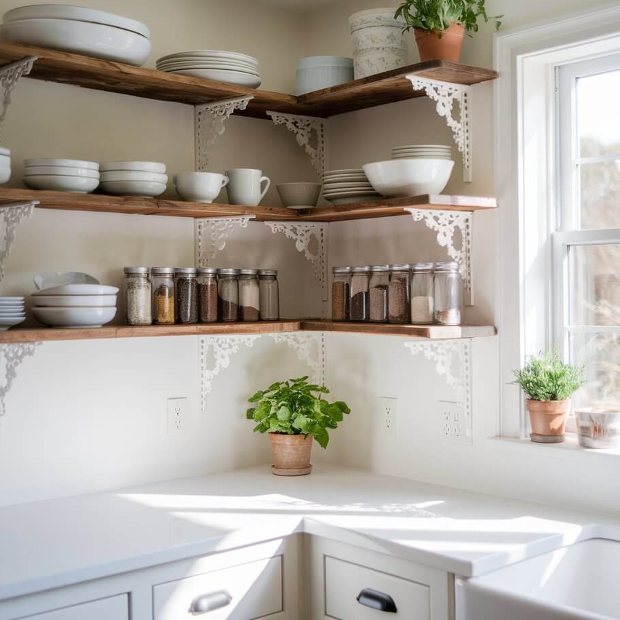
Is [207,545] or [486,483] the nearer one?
[207,545]

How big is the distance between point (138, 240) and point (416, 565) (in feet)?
4.21

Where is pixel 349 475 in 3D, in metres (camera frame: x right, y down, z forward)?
(0.13, 0.54, 2.67)

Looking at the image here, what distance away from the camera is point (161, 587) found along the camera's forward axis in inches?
73.5

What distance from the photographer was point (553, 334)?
2.36m

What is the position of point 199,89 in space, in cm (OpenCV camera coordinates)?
(-32, -64, 239)

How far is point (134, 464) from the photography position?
2513 millimetres

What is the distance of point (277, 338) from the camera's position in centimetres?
275

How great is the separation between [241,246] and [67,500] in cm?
99

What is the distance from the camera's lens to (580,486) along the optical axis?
2.16 m

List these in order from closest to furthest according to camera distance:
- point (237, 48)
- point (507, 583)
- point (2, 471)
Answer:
point (507, 583)
point (2, 471)
point (237, 48)

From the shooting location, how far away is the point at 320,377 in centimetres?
293

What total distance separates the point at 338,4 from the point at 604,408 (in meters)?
1.62

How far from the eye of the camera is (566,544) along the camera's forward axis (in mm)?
1943

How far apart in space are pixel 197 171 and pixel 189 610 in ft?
4.32

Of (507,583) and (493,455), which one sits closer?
(507,583)

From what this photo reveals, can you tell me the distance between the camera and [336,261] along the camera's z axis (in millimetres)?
2914

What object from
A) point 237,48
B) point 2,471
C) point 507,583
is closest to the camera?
point 507,583

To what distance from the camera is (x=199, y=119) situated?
2640 millimetres

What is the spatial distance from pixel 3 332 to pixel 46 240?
43 cm

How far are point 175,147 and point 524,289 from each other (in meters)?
1.17

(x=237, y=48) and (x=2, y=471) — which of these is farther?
(x=237, y=48)

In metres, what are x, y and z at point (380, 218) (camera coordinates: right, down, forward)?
(0.24, -0.31, 2.74)
